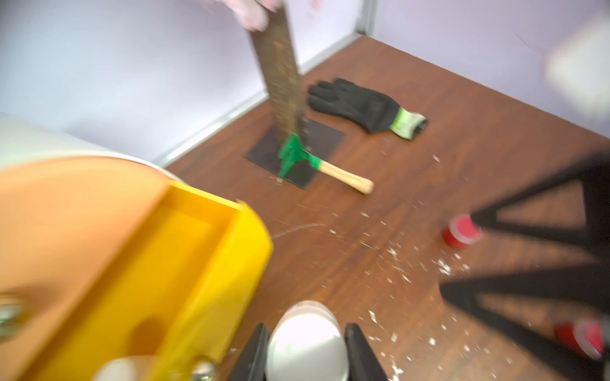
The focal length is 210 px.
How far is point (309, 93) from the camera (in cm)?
46.2
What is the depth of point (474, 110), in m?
0.431
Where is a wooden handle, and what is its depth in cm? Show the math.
Pixel: (363, 184)
Edges: (320, 163), (372, 189)
Apparent size = sqrt((372 - 320)^2 + (189 - 163)^2) = 58 px
Actual size ≈ 9.3 cm
Distance = focal length * actual size / apparent size = 210 * 9.3 / 58 = 33.7 cm
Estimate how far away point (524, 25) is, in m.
0.396
